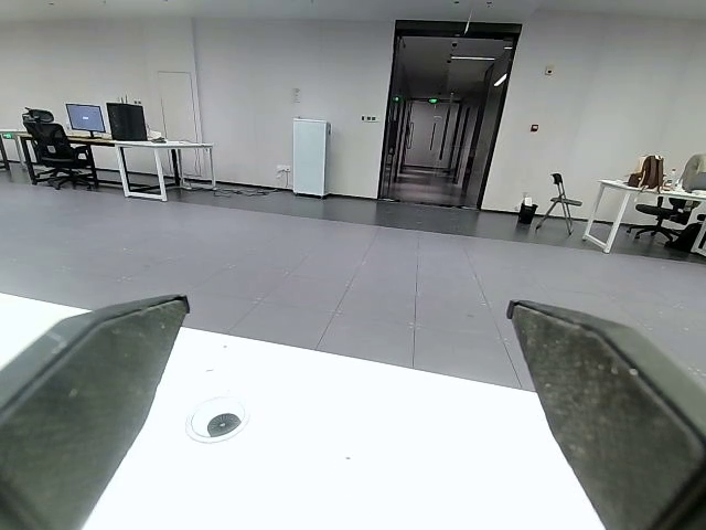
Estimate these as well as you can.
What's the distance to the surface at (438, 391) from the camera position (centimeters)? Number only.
38.4

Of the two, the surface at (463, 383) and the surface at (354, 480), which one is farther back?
surface at (463, 383)

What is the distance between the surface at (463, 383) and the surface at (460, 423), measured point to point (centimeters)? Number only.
6.5

